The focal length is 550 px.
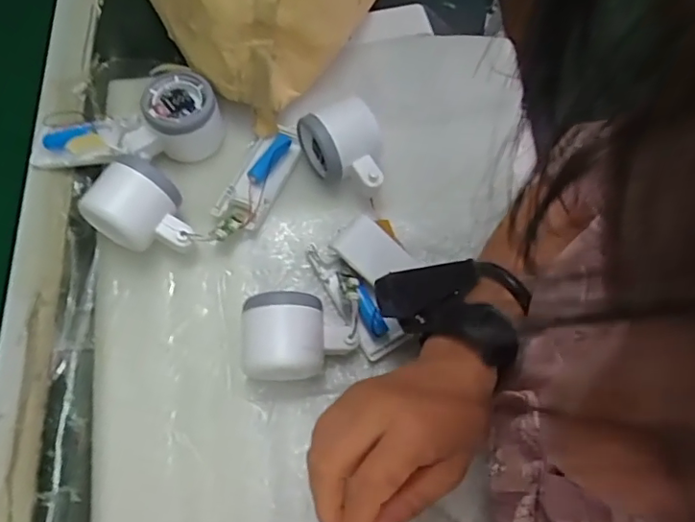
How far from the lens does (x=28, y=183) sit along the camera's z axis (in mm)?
475

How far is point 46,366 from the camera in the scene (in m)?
0.409

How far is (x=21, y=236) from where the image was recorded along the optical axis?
462 millimetres

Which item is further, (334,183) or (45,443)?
(334,183)

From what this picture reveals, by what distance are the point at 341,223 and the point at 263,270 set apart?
7.4 cm

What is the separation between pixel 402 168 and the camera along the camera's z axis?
699 millimetres

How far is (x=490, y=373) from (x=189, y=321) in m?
0.225

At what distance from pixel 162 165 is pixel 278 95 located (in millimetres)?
118

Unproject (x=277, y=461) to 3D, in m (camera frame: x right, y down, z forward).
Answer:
(-0.050, 0.145, 0.396)

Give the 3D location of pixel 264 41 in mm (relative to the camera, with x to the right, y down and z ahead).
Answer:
(-67, -176, 440)

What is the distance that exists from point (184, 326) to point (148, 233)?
0.076 m

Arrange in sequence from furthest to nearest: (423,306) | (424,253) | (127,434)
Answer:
(424,253)
(127,434)
(423,306)

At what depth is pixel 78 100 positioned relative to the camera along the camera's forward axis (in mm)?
488

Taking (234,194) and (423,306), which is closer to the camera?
(423,306)

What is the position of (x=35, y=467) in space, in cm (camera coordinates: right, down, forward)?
(-21.9, 14.5, 38.3)

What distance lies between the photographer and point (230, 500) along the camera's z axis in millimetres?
386

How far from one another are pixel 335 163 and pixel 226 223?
10.0 centimetres

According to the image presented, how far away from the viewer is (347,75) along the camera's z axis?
55.4 cm

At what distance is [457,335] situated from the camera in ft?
1.166

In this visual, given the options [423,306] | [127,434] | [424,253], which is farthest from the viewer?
[424,253]

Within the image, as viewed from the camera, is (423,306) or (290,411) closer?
(423,306)

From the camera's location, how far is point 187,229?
0.418 meters

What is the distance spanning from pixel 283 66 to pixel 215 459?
31.9cm
